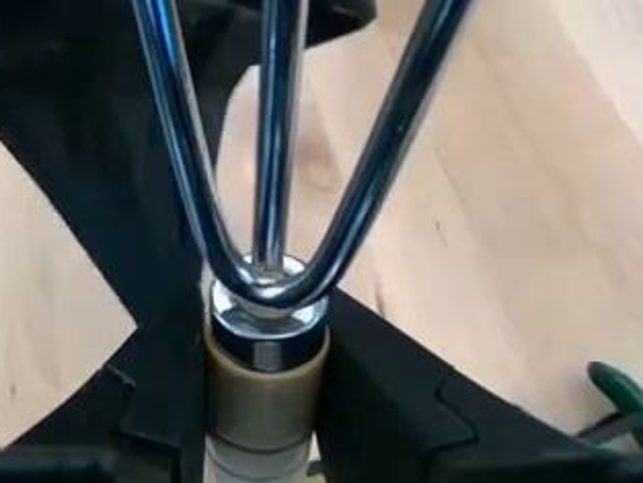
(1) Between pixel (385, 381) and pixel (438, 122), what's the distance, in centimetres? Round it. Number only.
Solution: 28
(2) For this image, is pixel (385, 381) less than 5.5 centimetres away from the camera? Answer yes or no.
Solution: No
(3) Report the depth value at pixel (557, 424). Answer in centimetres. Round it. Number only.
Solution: 28
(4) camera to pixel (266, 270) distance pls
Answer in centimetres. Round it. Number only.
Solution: 8
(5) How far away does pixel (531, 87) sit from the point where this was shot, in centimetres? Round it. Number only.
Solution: 36
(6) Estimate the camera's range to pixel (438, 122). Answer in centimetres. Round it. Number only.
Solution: 34
